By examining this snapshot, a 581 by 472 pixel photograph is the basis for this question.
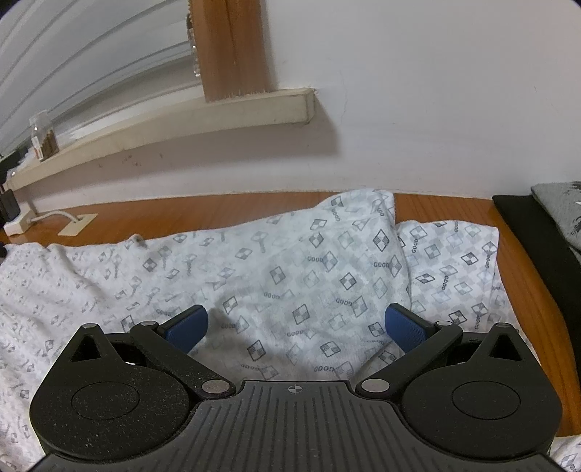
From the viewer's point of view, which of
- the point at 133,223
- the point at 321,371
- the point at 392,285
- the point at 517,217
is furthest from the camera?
the point at 133,223

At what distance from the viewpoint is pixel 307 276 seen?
0.576 ft

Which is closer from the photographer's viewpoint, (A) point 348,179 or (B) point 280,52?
(B) point 280,52

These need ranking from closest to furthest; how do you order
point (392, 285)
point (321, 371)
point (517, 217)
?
point (321, 371), point (392, 285), point (517, 217)

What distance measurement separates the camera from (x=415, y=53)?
0.645 ft

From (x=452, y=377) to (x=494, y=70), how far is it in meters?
0.308

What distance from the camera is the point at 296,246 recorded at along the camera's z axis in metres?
0.199

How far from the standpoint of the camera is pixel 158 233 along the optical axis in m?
0.265

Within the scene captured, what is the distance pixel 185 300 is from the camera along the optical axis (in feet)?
0.543

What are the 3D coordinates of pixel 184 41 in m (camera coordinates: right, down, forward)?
(-0.152, -0.278, 0.265)

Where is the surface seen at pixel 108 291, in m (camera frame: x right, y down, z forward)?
(-0.153, 0.038, 0.178)

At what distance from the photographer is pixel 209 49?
0.681 feet

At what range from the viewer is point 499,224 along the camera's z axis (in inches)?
8.52

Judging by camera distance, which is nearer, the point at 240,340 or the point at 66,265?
the point at 240,340

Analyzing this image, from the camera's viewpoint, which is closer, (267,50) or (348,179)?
(267,50)

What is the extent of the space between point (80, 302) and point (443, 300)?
27.3cm

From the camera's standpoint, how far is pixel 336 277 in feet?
0.558

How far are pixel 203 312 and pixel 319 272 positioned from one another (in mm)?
81

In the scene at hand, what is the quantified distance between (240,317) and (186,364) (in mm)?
91

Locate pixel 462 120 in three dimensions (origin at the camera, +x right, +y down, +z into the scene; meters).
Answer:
(0.180, -0.134, 0.227)

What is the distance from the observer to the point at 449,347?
0.231ft

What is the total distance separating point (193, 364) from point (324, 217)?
0.537ft

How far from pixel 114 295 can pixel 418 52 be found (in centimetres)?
34.9
